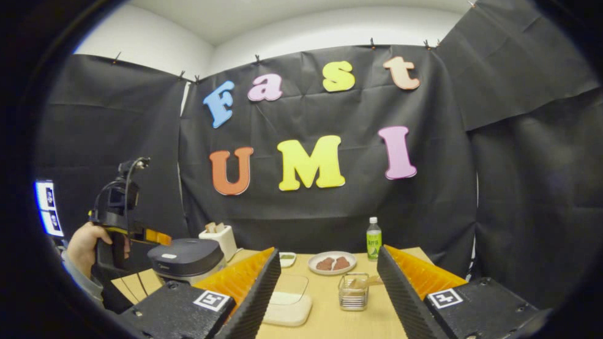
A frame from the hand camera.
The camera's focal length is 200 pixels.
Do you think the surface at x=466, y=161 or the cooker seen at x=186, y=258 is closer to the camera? The cooker seen at x=186, y=258, by the look of it.
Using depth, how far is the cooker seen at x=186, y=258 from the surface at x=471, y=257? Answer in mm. About 1380 millimetres apart.
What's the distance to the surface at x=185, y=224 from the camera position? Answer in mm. Roughly 1106 millimetres from the viewpoint.
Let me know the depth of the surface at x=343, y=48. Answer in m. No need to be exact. 1.09 metres, roughly.
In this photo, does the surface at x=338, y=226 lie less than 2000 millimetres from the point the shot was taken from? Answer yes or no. yes
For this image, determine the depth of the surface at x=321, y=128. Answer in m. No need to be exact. Close to 1.06 metres.
